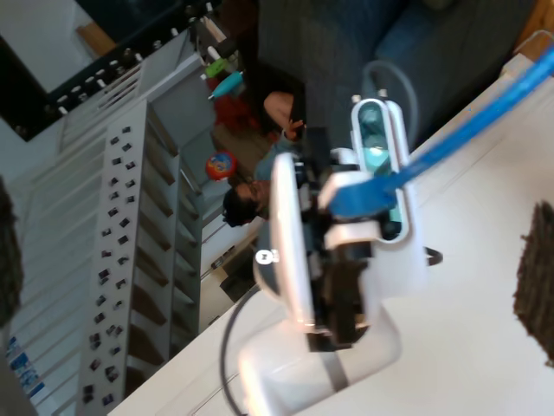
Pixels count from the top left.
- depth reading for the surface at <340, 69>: 1.2 metres
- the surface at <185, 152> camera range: 4.6 metres
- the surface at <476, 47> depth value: 1.5 metres
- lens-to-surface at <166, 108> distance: 4.2 metres
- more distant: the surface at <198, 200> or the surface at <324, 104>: the surface at <198, 200>
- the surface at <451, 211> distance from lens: 1.8 metres
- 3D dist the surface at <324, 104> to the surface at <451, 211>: 0.7 metres
